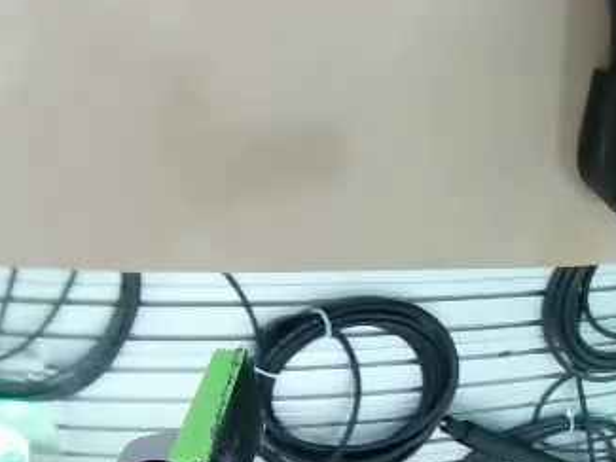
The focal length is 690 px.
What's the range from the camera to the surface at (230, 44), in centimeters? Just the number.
31.7
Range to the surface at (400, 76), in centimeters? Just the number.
33.4
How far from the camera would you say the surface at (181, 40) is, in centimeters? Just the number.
31.3
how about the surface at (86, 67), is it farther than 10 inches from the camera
Yes
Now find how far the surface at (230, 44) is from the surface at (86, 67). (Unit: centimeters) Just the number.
7.0
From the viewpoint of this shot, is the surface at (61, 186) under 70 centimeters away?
Yes
